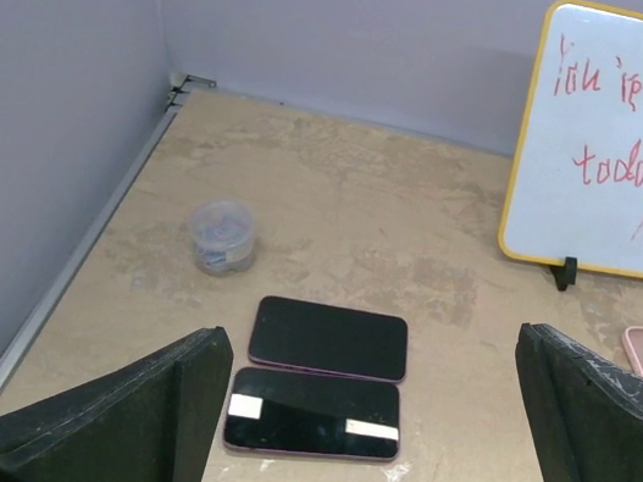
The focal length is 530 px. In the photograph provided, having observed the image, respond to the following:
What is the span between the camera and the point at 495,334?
52.2 centimetres

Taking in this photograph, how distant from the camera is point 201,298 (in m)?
0.523

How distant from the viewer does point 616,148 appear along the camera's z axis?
52.9 cm

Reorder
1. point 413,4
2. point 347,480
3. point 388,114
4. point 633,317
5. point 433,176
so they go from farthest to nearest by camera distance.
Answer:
point 388,114, point 433,176, point 413,4, point 633,317, point 347,480

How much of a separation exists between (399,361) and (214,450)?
0.176 m

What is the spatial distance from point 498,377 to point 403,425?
0.360 ft

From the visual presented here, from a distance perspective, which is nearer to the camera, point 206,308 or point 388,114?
point 206,308

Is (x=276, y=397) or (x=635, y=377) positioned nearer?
(x=635, y=377)

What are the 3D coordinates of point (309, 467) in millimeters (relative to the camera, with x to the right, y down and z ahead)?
(-9, 184, 428)

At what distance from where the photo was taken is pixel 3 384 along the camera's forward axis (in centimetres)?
46.0

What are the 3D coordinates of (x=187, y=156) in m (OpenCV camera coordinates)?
(-0.154, -0.099, 0.647)

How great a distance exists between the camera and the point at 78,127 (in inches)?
21.88

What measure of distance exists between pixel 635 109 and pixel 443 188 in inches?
9.38

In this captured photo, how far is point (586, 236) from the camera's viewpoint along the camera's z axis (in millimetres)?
551

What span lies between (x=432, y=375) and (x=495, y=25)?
421 mm

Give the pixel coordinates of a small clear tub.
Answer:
(221, 234)

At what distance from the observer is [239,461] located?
428mm

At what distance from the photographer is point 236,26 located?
69.3 centimetres
